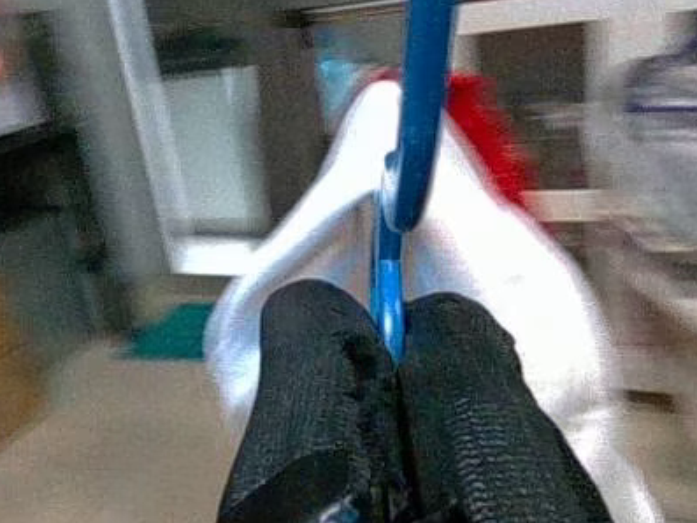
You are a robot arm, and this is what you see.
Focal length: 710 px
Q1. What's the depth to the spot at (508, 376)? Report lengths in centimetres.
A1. 7.4cm

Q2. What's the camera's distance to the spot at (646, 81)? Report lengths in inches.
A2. 33.9in

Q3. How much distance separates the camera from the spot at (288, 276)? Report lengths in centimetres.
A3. 13.0cm

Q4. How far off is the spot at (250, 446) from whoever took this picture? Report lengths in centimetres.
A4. 6.7cm

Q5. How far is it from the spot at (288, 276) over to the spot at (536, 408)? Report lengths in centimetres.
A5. 6.8cm

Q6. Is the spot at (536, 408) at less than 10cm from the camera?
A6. Yes

